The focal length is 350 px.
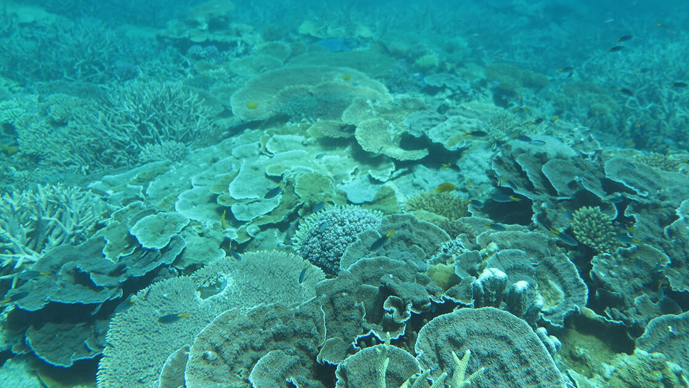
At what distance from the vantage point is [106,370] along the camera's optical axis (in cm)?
351

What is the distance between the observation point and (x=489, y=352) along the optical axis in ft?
7.41

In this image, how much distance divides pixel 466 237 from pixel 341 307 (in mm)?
1892

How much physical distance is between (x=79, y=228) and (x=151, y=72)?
9.10 meters

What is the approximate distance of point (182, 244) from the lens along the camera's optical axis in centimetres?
456

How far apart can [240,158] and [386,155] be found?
259 centimetres

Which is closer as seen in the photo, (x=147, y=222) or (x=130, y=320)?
(x=130, y=320)

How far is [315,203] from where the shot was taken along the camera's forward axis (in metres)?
5.21

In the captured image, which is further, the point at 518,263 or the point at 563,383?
the point at 518,263

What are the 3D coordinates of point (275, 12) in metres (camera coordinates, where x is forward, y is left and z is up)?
(20.27, 4.00, 10.54)

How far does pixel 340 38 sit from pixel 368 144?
894 cm

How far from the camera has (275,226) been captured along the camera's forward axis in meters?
5.22

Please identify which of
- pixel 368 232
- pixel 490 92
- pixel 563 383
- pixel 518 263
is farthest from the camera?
pixel 490 92

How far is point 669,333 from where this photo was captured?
297 centimetres

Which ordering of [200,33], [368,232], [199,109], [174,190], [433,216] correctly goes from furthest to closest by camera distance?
[200,33], [199,109], [174,190], [433,216], [368,232]

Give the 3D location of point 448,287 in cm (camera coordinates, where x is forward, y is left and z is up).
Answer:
(322, -97, -86)

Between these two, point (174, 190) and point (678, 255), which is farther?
point (174, 190)

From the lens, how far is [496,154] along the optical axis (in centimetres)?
498

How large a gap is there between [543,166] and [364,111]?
3.51 meters

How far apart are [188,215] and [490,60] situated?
44.1 feet

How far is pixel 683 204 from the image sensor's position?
4010mm

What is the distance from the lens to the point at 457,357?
2.24 meters

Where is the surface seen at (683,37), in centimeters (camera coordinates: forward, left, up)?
(1667, -1679, 775)
